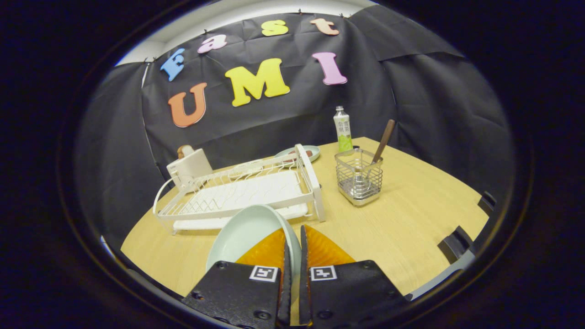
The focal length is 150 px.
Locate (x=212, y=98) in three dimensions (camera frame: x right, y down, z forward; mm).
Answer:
(-494, -466, 662)

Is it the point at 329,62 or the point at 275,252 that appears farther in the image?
the point at 329,62

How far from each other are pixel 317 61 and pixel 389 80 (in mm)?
521

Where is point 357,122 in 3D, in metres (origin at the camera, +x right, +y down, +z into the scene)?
(0.371, -0.315, 0.804)

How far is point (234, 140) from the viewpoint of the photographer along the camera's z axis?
778mm

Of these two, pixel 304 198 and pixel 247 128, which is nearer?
pixel 304 198

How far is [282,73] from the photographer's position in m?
0.67

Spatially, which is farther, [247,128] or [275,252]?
[247,128]

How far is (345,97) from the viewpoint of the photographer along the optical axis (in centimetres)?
74.3

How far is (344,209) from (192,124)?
931 millimetres

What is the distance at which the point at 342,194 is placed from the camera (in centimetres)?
33.0

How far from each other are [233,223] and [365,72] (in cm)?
108.6

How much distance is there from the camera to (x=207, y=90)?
0.63m

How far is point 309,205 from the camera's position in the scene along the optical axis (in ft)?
1.01

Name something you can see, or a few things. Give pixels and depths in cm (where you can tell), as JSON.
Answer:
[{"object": "spoon", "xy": [382, 140]}, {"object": "wooden table", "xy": [402, 228], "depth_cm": 18.3}, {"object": "white dish rack", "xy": [237, 191], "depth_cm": 42.3}, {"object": "wire basket", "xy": [359, 177]}, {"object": "pale green plate", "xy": [242, 233], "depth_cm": 20.0}]

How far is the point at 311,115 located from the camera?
30.30 inches

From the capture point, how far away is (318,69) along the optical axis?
66.8 cm

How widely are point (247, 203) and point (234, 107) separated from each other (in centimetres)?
64.6
